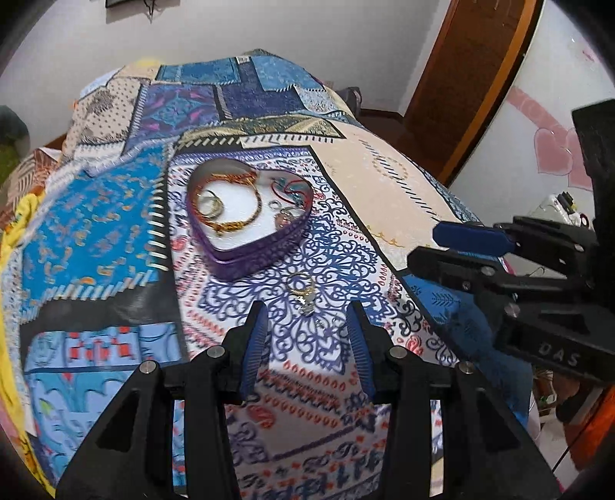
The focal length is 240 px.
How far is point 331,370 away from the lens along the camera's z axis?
130mm

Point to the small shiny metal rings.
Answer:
[302, 292]

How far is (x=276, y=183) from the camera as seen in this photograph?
20.3 centimetres

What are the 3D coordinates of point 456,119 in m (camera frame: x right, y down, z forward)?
(1.122, -0.973, 1.337)

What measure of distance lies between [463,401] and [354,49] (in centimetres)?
188.7

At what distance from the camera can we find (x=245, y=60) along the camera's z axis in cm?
55.3

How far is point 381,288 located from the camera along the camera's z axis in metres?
0.172

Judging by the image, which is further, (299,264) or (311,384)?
(299,264)

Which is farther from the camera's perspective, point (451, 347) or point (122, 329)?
point (451, 347)

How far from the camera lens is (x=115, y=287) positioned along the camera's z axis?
0.441 ft

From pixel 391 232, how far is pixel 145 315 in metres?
0.223

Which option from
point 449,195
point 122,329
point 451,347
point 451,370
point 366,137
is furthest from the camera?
point 366,137

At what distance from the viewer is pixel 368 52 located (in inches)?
49.54

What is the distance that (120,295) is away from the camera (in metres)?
0.131

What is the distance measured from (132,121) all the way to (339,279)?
20.62 inches

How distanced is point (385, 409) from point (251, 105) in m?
0.595

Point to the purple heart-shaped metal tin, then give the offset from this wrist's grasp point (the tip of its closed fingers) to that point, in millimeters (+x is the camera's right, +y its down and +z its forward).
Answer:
(246, 215), offset (-45, -58, 39)

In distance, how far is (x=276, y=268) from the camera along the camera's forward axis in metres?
0.174

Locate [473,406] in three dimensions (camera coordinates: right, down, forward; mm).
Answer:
(47, 45, 43)
